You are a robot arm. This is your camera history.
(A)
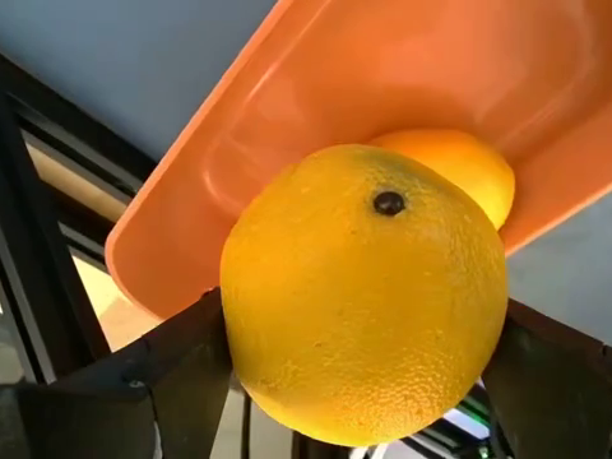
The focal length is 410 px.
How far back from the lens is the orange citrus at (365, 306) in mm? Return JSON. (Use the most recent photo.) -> {"estimate_mm": 74}
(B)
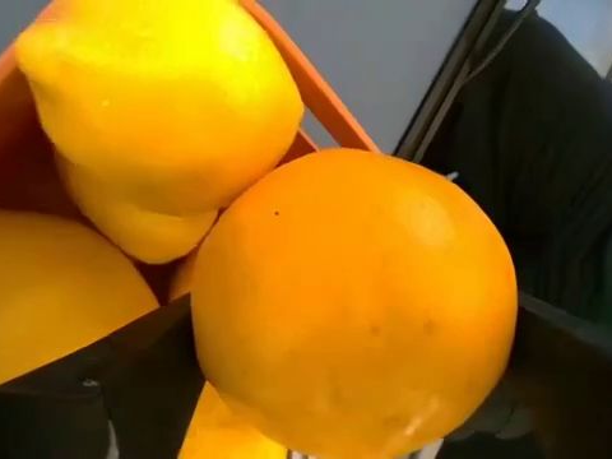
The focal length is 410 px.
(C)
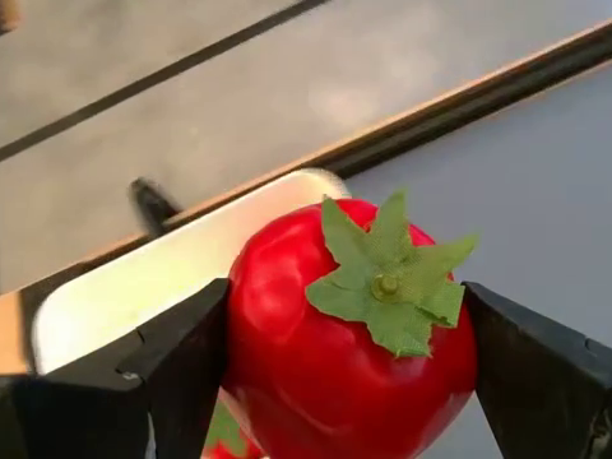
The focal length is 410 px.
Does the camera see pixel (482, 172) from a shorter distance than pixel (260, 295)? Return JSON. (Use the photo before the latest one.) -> {"estimate": false}
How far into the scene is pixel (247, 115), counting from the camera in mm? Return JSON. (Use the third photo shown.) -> {"estimate_mm": 1475}
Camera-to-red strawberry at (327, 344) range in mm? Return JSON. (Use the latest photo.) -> {"estimate_mm": 84}
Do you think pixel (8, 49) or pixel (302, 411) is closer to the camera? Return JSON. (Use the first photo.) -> {"estimate": "pixel (302, 411)"}
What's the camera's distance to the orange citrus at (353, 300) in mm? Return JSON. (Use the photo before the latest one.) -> {"estimate_mm": 70}
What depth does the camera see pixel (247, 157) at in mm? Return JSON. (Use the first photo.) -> {"estimate_mm": 218}
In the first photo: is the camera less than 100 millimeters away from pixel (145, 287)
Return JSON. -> {"estimate": false}
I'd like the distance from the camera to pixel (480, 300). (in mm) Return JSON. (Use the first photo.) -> {"estimate_mm": 76}
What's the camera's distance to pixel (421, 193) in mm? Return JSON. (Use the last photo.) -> {"estimate_mm": 328}
